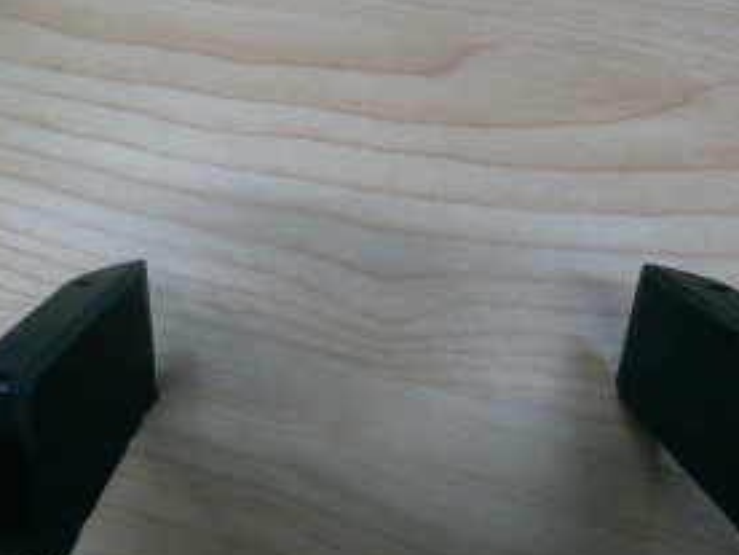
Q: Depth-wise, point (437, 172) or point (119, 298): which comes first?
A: point (119, 298)
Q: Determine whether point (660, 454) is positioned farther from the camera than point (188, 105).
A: no
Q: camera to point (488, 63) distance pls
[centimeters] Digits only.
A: 13.8
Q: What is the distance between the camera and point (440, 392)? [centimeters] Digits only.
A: 10.2
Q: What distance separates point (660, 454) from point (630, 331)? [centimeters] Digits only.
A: 2.4
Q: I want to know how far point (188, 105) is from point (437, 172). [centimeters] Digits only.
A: 5.8
